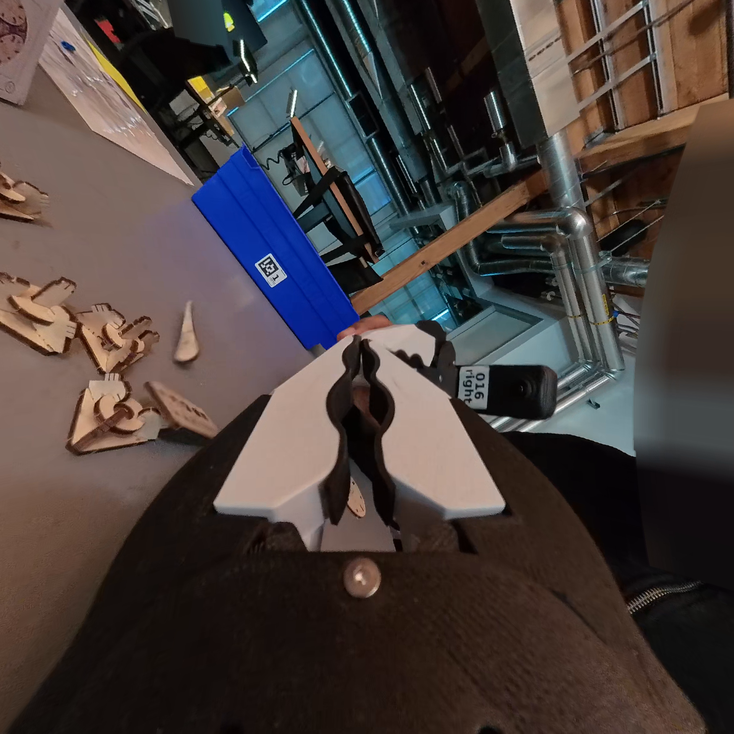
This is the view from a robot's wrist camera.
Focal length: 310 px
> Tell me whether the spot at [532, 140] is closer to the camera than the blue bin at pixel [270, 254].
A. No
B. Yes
A
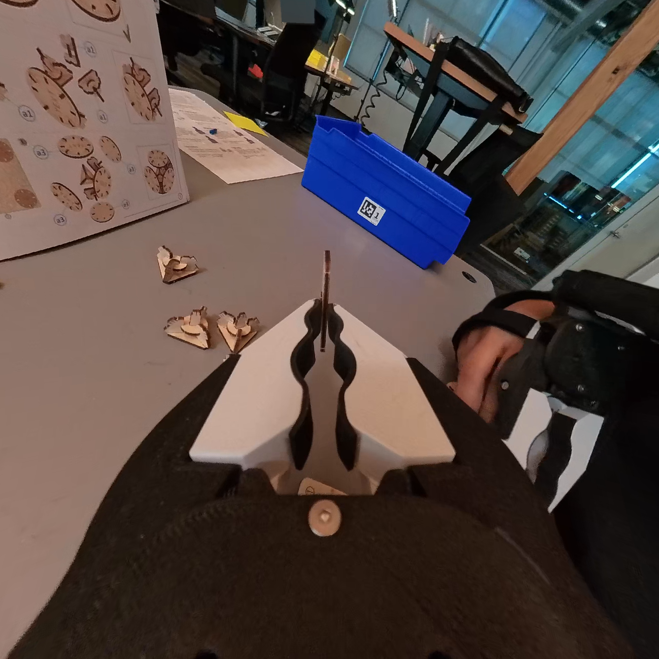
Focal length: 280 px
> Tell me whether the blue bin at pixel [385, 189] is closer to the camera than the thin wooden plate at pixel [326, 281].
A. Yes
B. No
B
